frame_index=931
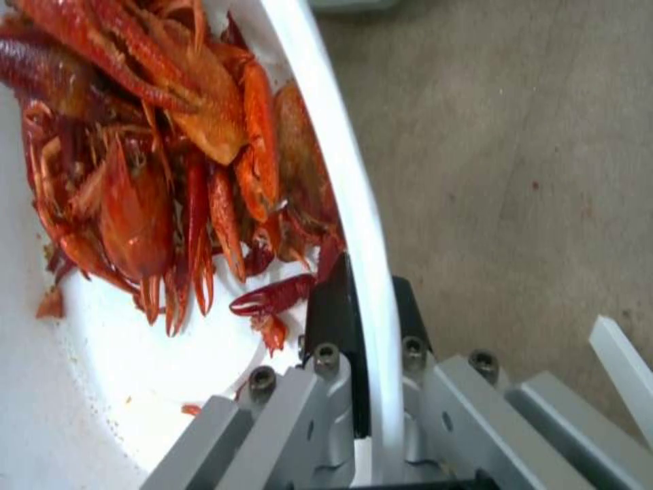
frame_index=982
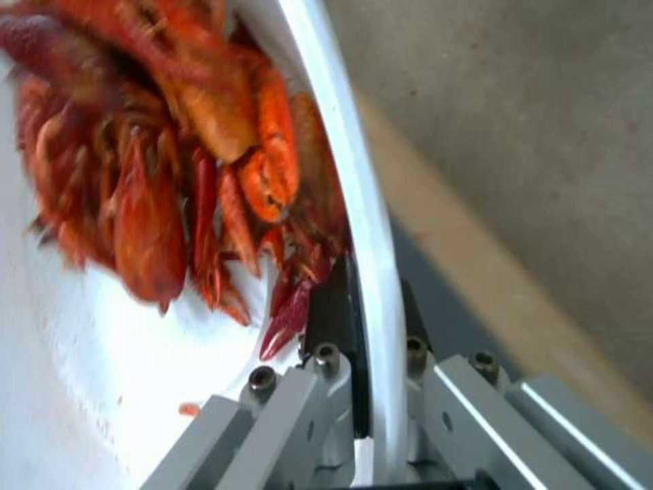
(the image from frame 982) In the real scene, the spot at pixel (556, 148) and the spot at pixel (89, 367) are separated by 0.892 meters, point to point.
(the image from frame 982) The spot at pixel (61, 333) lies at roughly 0.195 meters from the camera.
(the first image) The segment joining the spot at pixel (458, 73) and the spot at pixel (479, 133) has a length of 0.105 meters.
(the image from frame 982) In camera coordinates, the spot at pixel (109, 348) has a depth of 0.198 meters.
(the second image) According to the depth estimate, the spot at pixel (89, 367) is 0.198 meters from the camera.
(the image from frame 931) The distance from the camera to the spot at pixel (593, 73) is 0.625 meters.
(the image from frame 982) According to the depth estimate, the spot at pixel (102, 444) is 0.193 meters from the camera.
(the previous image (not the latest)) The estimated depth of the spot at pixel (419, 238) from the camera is 0.780 meters.
